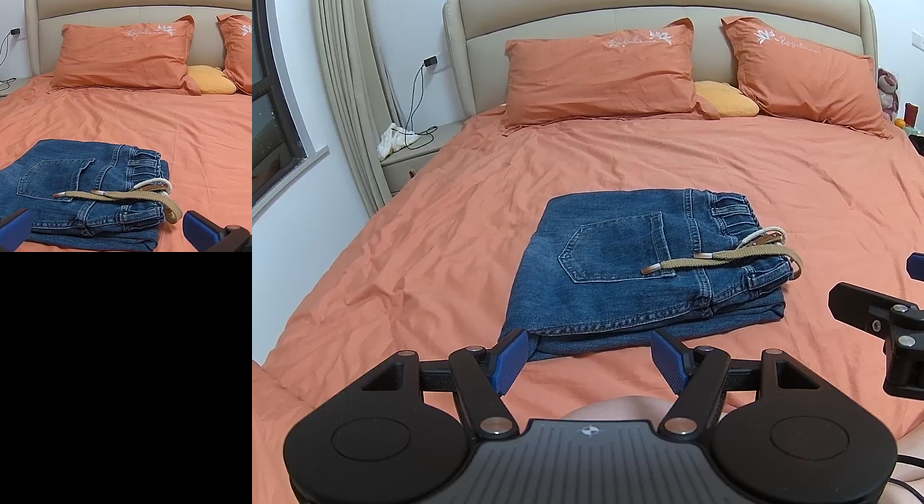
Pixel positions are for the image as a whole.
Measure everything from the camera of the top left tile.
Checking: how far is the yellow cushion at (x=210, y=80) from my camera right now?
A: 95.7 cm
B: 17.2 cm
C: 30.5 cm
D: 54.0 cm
A: 95.7 cm
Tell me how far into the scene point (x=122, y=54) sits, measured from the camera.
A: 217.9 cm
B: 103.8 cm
B: 103.8 cm
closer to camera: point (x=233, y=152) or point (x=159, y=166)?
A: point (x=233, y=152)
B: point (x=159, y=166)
B: point (x=159, y=166)
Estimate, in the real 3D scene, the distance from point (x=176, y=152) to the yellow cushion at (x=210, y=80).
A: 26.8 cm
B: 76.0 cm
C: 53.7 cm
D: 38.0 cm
C: 53.7 cm
